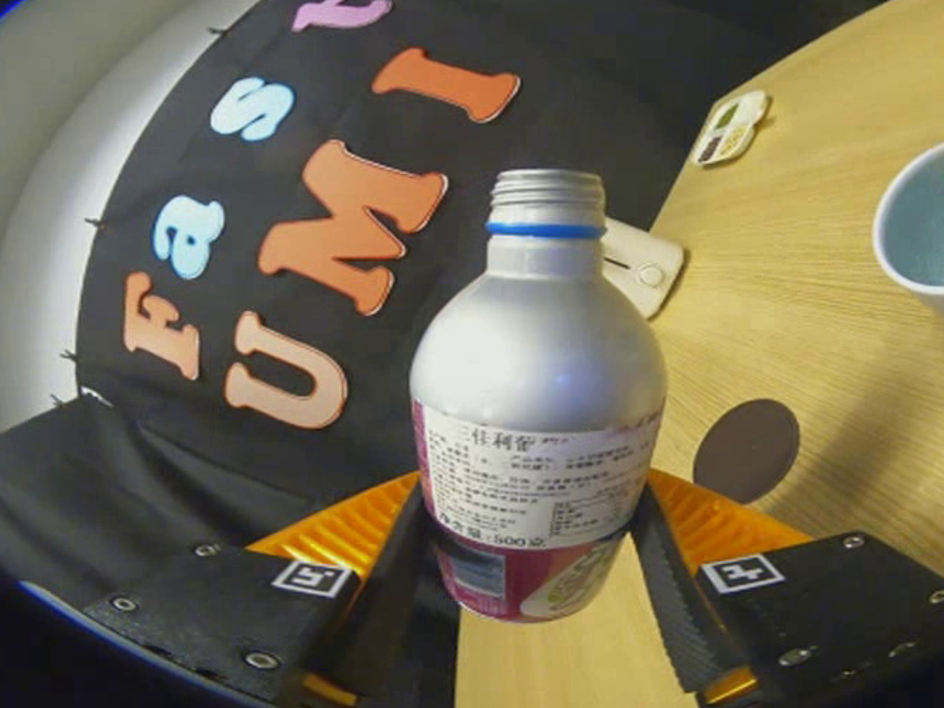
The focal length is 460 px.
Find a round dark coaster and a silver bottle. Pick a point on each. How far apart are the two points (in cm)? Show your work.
Round dark coaster: pixel (746, 450), depth ≈ 31.4 cm
Silver bottle: pixel (537, 380), depth ≈ 9.3 cm
Gap in the image plane ≈ 20.5 cm
Depth gap = 31.4 - 9.3 = 22.1 cm
Straight-line distance = √(gap in the image plane² + depth gap²) = √(20.5² + 22.1²) = 30.1 cm
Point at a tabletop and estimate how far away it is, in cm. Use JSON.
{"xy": [842, 380], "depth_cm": 25.6}
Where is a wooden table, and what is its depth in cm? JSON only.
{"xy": [871, 452], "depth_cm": 20.9}
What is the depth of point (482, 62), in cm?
73.6
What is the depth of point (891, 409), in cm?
20.8
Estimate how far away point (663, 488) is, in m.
0.123
